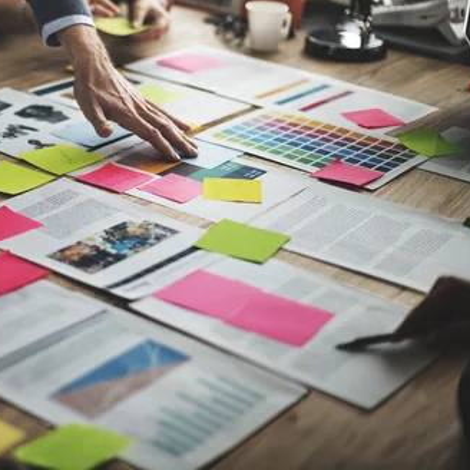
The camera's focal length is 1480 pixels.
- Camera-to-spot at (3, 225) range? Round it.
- around 1.5 m
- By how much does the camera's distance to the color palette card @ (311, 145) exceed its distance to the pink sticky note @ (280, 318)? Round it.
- around 0.4 m
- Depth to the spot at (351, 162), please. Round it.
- around 1.7 m
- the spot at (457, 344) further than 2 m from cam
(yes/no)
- no
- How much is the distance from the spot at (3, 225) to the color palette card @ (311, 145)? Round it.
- around 0.4 m
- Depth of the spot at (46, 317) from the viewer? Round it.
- around 1.3 m
